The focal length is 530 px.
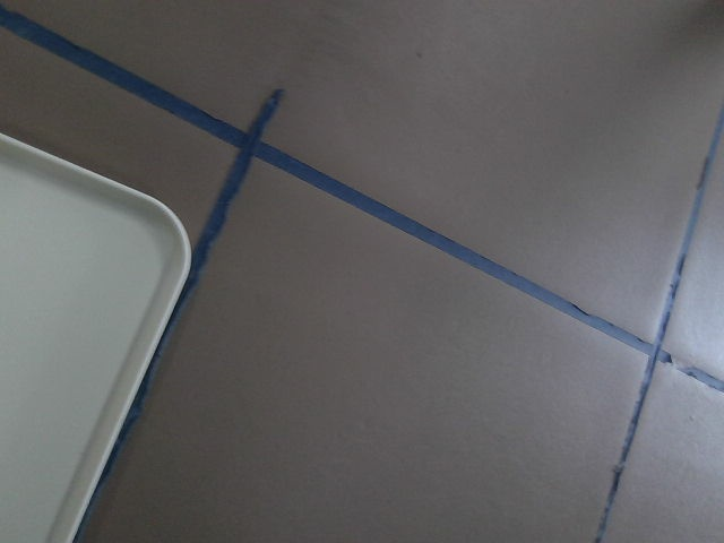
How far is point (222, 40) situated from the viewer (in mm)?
303

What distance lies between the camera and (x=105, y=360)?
0.916ft

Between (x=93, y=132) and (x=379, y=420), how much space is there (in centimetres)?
24.4

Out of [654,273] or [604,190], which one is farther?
[654,273]

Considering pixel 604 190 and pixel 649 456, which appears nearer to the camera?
pixel 604 190

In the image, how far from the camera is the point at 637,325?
0.465 meters

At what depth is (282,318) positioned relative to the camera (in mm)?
323

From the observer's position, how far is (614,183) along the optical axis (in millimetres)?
448

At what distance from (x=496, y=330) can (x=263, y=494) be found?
20.0 cm

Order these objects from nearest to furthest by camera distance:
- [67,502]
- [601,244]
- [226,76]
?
1. [67,502]
2. [226,76]
3. [601,244]

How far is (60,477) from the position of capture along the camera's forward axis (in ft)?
0.887

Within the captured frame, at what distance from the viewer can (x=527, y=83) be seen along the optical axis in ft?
1.322

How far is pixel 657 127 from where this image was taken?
0.470 m

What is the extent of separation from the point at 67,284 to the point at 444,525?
29.6 centimetres

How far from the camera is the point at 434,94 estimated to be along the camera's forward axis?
367 millimetres

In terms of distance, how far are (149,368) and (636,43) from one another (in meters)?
0.465

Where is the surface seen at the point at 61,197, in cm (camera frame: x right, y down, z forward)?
(-15.4, -3.9, 26.8)

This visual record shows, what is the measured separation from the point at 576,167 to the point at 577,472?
0.252m

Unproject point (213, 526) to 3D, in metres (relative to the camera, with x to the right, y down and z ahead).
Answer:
(-0.087, 0.148, 0.308)

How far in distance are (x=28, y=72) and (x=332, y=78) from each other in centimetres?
16.6

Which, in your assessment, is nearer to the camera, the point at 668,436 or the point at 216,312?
the point at 216,312

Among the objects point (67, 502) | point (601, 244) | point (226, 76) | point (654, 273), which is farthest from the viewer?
point (654, 273)

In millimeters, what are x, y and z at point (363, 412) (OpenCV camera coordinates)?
(1, 91, 349)
